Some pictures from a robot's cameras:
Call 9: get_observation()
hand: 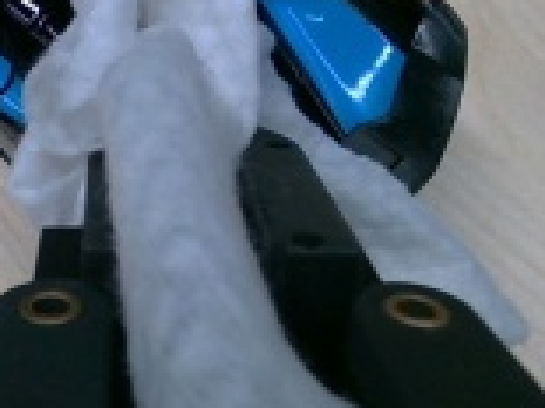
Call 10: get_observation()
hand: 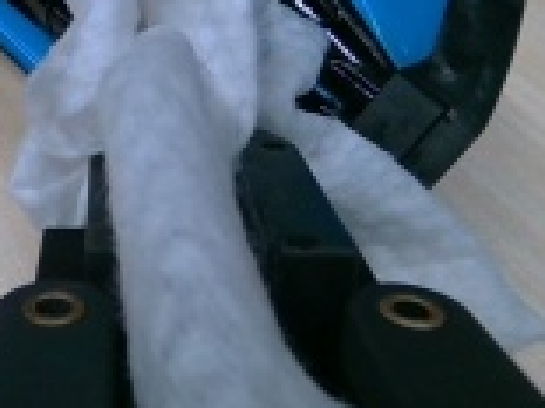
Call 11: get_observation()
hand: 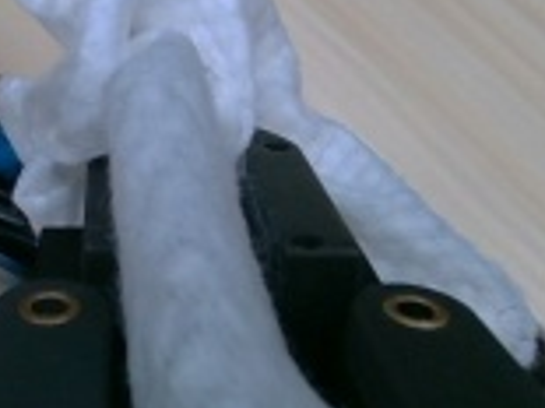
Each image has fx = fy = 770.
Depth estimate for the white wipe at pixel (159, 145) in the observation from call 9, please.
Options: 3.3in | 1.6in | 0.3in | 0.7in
3.3in
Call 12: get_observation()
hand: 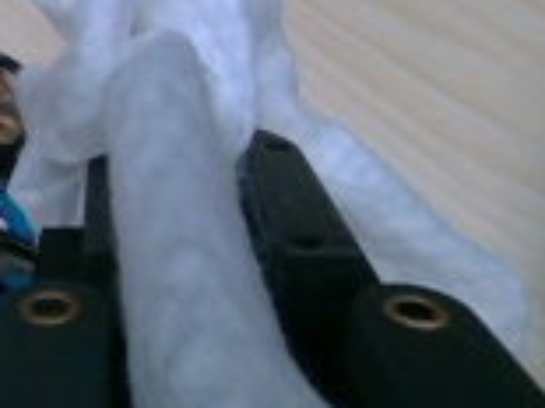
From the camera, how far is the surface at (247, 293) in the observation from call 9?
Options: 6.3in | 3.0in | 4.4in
3.0in
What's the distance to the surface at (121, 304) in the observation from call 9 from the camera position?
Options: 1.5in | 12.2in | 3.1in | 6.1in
3.1in
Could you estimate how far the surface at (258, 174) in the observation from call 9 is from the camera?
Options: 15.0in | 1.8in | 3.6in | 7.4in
3.6in
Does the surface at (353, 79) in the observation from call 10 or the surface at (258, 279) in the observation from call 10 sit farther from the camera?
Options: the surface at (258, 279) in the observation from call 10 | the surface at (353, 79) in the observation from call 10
the surface at (353, 79) in the observation from call 10
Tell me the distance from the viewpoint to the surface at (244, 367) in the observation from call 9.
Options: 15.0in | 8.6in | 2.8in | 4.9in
2.8in
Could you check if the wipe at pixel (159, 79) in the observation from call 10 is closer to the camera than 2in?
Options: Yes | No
No
